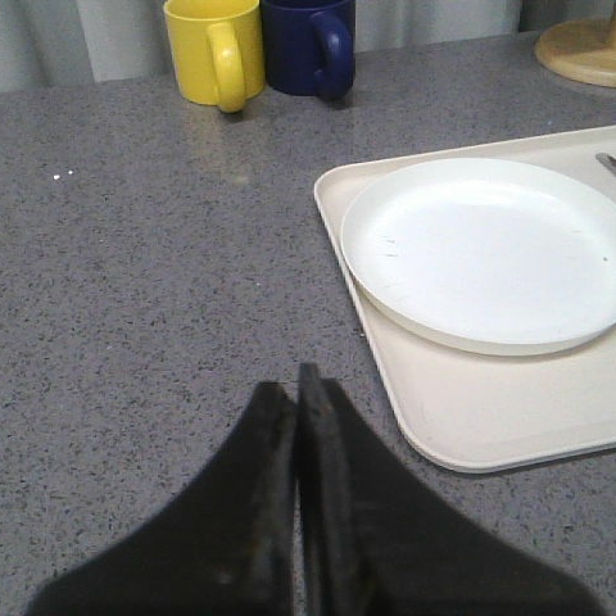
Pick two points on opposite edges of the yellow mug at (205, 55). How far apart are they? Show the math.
Real span: about 8.3 cm
Edges: (172, 58), (262, 51)
Span in the image = sqrt((262 - 172)^2 + (58 - 51)^2) = 90 px
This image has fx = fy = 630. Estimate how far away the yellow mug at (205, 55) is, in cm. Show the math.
Distance = focal length * real span / span in the image = 630 * 8.3 / 90 = 58.1 cm
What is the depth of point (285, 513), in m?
0.088
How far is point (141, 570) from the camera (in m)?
0.062
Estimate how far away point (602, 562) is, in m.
0.261
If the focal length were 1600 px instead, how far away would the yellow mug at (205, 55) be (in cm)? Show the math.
Distance = focal length * real span / span in the image = 1600 * 8.3 / 90 = 147.6 cm
